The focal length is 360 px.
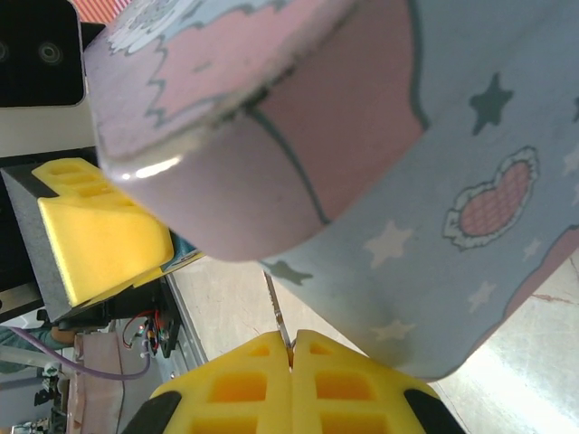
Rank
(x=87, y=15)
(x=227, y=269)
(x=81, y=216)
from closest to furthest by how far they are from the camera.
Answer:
1. (x=81, y=216)
2. (x=227, y=269)
3. (x=87, y=15)

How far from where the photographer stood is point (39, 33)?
13.3 centimetres

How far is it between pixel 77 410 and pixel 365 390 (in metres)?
0.822

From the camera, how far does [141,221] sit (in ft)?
0.332

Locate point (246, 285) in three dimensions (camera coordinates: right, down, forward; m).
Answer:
(-0.033, 0.056, 0.300)

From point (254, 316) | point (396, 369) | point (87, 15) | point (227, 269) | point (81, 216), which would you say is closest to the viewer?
point (396, 369)

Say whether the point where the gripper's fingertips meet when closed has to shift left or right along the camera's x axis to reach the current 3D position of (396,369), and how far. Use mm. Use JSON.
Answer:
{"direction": "right", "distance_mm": 21}

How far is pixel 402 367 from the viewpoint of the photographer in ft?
0.245

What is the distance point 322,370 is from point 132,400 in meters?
0.729

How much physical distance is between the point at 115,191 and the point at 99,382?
764 mm

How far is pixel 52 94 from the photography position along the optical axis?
14.6 centimetres

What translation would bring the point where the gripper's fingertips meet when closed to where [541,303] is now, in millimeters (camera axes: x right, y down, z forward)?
(86, -6, 27)

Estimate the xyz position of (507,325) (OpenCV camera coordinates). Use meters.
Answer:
(0.081, 0.039, 0.129)

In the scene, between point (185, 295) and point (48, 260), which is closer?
point (48, 260)

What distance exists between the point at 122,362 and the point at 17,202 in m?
0.760

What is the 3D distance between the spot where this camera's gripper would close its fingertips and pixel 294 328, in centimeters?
15.1

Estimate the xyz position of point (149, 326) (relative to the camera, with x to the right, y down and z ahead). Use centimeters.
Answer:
(-19.8, 15.9, 51.6)

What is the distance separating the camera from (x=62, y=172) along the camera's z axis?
4.83 inches

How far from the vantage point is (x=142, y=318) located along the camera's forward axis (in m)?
0.520

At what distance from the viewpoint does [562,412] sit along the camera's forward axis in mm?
113

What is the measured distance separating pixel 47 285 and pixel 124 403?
0.743 meters

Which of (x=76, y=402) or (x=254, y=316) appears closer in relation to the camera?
(x=254, y=316)

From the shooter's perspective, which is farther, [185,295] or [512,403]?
[185,295]

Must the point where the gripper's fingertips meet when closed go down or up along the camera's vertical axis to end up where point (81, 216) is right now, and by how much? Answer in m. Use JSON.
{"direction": "up", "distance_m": 0.036}

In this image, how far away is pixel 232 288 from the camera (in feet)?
1.055

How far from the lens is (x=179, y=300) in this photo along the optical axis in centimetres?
44.6
